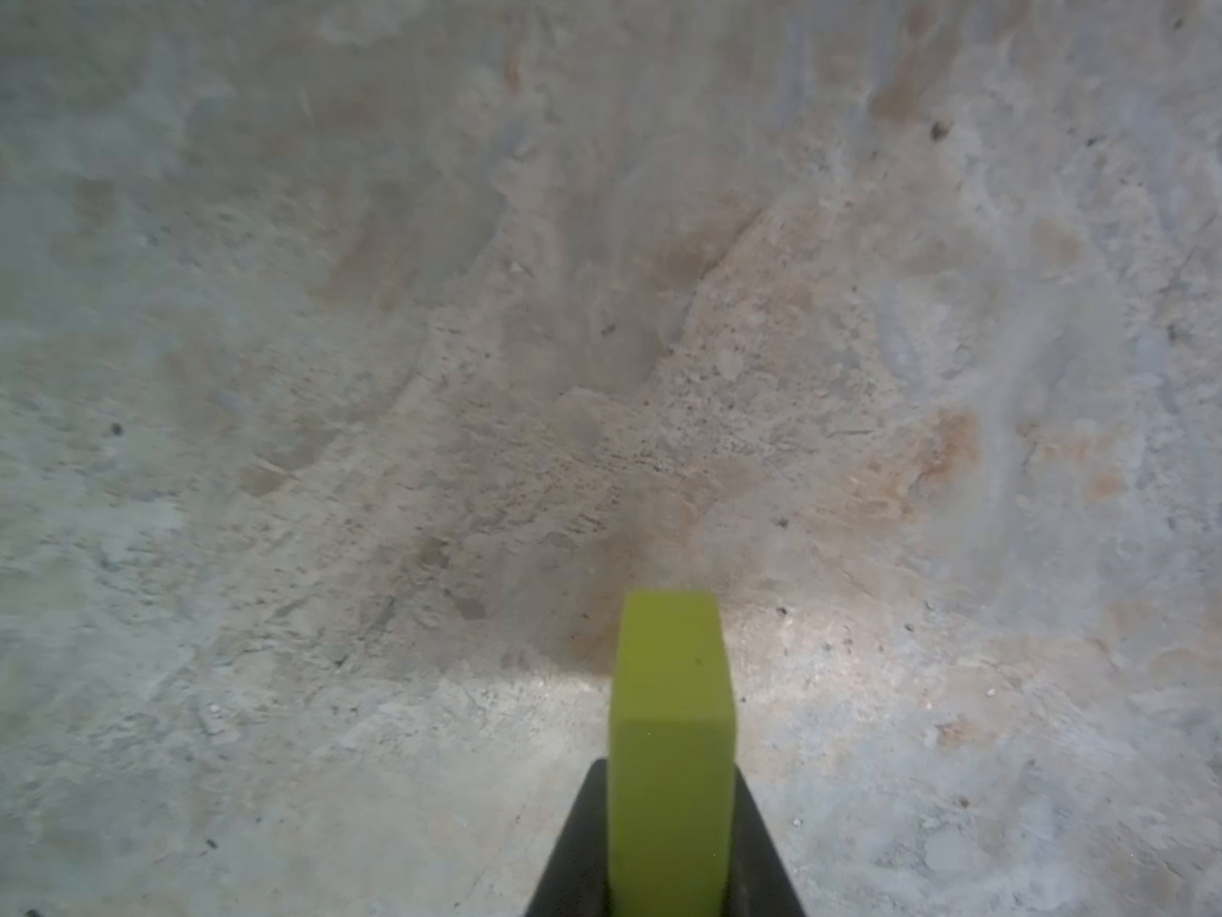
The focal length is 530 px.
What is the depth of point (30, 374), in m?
0.097
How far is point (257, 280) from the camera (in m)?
0.094
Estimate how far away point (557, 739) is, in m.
0.119
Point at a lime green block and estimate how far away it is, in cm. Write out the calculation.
Location: (671, 685)
Edges: (609, 756), (733, 760)
Size in pixels = √((733 − 609)² + (760 − 756)²) = 124 px
Real size ≈ 1.5 cm
Depth = focal length × real size / size in pixels = 530 × 1.5 / 124 = 6.4 cm
